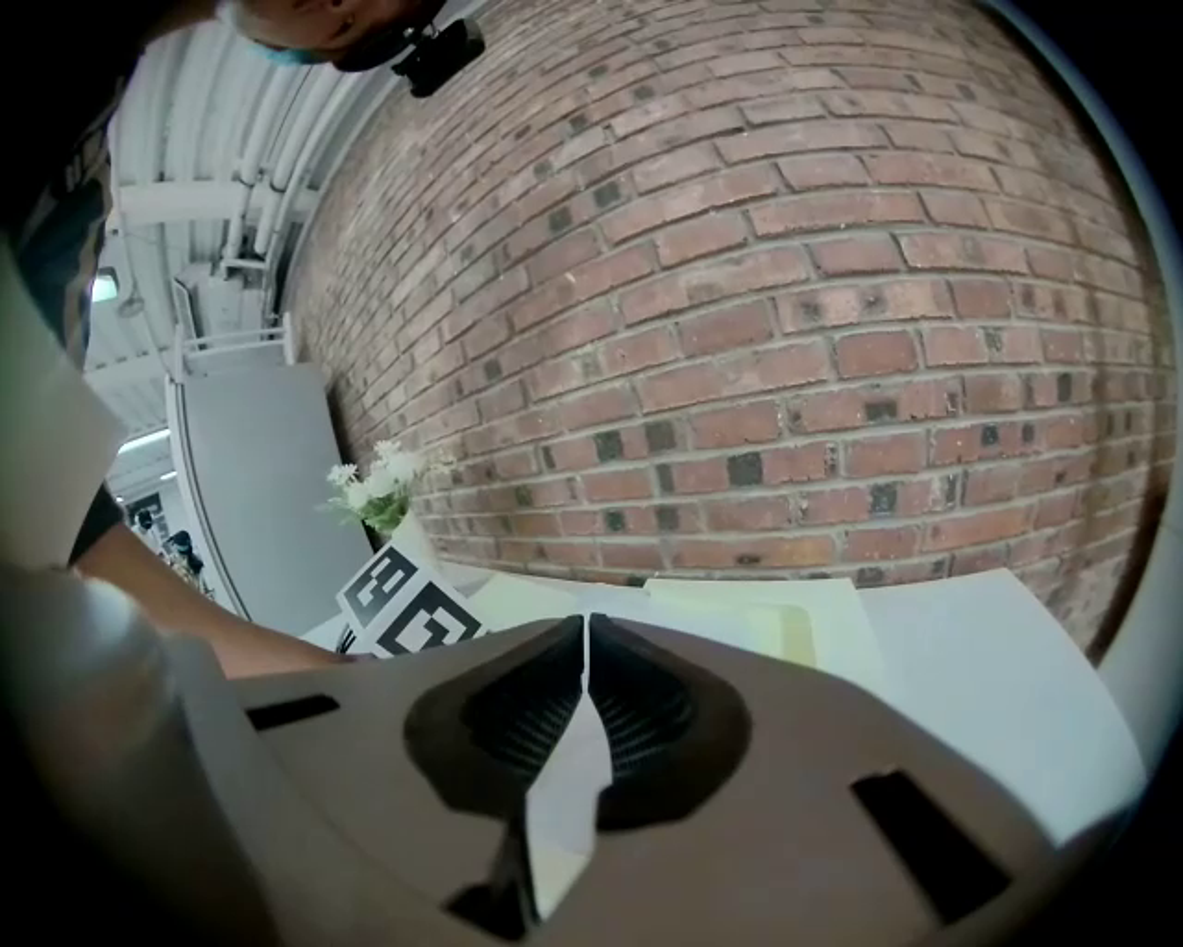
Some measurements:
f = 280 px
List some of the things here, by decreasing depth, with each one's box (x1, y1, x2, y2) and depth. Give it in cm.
white flower: [379, 453, 423, 483], 42.3 cm
yellow paper: [470, 573, 580, 631], 42.3 cm
white flower: [364, 464, 403, 498], 37.3 cm
white flower: [327, 464, 357, 486], 36.7 cm
white flower: [342, 481, 373, 512], 35.6 cm
yellow paper: [662, 596, 815, 668], 23.8 cm

